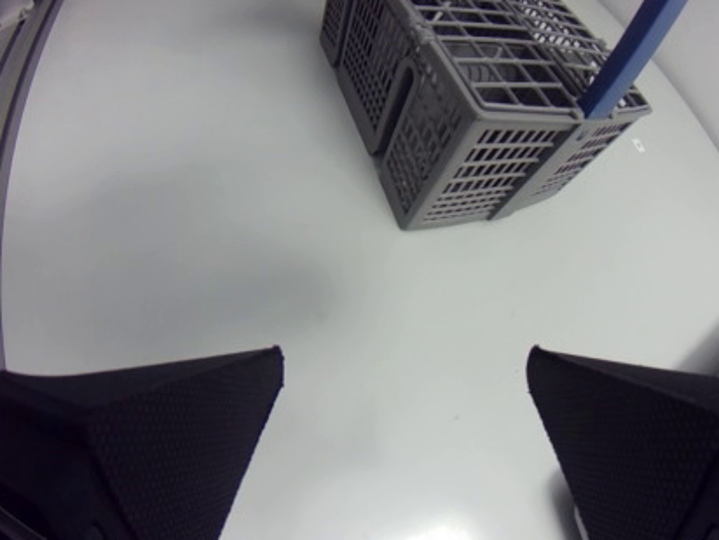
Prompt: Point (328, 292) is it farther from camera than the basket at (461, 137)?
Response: yes

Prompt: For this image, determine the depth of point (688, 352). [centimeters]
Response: 26.4

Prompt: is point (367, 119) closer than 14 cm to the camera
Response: no

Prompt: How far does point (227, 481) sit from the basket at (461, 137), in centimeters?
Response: 15.3

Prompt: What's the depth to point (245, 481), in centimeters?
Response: 18.4

